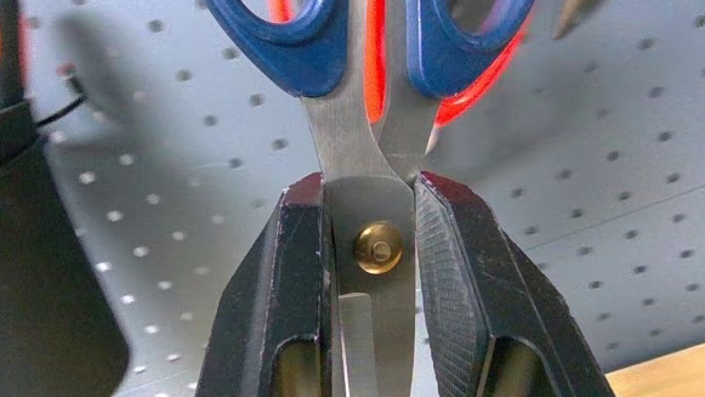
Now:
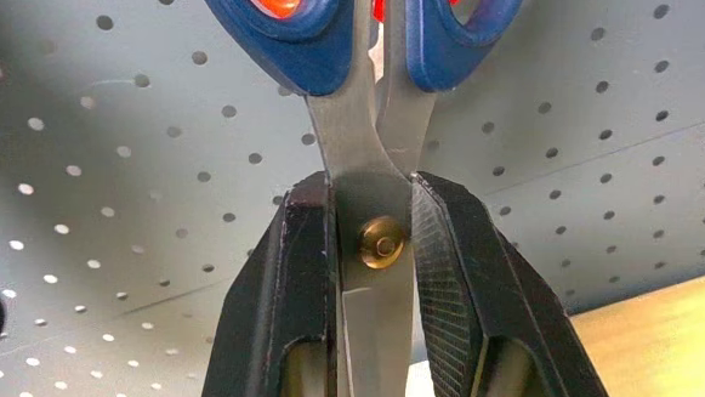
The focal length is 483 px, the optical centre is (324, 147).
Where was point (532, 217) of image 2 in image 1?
[566, 272]
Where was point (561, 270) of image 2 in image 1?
[599, 322]
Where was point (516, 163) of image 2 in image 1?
[545, 223]
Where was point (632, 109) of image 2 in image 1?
[645, 173]
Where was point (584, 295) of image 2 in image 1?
[627, 349]
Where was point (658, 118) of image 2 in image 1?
[670, 180]
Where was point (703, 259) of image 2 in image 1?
out of view
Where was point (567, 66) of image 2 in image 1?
[580, 139]
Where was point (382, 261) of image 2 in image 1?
moved
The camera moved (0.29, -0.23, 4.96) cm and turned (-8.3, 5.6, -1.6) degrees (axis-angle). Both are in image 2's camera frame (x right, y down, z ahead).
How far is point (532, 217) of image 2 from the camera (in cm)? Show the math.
In image 1: (566, 272)
Lens distortion: small
Corrected for the turn = (566, 272) rotated by (8.3, -5.6, 1.6) degrees = (502, 202)
Parallax in x = 502 - 532 = -30 px
Pixels from centre = 502 - 324 = 178 px
Depth = (focal length · move right - pixels from centre · move ahead) / parallax = (483 · 0.29 - 178 · 4.96) / (-30) = (140.07 - 882.88) / (-30) = -742.81 / (-30) = 24.8 cm
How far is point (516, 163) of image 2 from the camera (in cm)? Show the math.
In image 1: (545, 223)
Lens distortion: small
Corrected for the turn = (545, 223) rotated by (8.3, -5.6, 1.6) degrees = (487, 156)
Parallax in x = 487 - 516 = -29 px
Pixels from centre = 487 - 324 = 163 px
Depth = (focal length · move right - pixels from centre · move ahead) / parallax = (483 · 0.29 - 163 · 4.96) / (-29) = (140.07 - 808.48) / (-29) = -668.41 / (-29) = 23.0 cm
